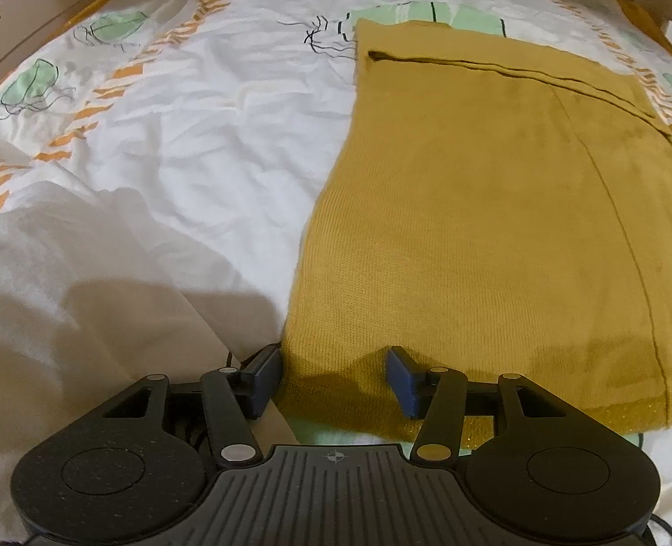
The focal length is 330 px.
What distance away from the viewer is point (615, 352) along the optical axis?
0.124 metres

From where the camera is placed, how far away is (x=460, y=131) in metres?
0.215

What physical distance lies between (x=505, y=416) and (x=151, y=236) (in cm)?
20.6

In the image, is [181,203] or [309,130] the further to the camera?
[309,130]

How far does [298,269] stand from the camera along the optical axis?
0.166 metres

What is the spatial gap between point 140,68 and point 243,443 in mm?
502

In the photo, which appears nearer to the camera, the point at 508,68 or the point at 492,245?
the point at 492,245

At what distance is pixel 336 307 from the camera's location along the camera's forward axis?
0.505 ft

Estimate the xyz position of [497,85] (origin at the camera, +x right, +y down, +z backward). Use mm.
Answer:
(155, -182, -254)

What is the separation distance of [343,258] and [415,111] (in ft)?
0.478

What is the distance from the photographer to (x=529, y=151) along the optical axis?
0.201m

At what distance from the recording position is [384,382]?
137 millimetres

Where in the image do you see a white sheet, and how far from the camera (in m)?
(170,161), 0.231 m

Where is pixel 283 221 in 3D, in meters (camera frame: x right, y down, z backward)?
(-0.030, -0.029, -0.187)

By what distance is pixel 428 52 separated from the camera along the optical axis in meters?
0.291

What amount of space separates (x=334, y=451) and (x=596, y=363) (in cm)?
14.7

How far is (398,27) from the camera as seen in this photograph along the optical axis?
34.4cm

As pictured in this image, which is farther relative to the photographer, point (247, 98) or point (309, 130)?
point (247, 98)

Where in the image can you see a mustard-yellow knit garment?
(495, 214)
